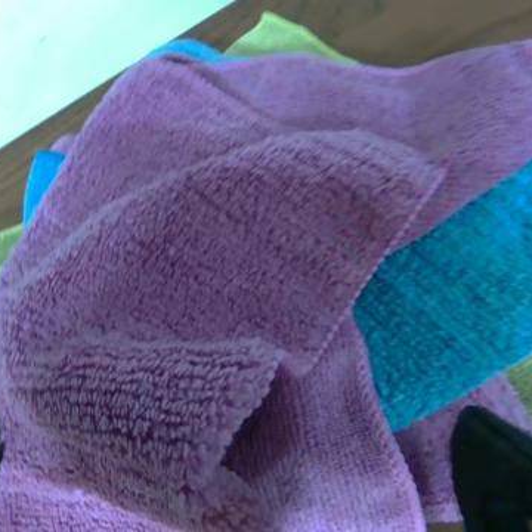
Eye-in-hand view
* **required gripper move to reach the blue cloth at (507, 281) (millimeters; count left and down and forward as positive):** -80, -11, +49
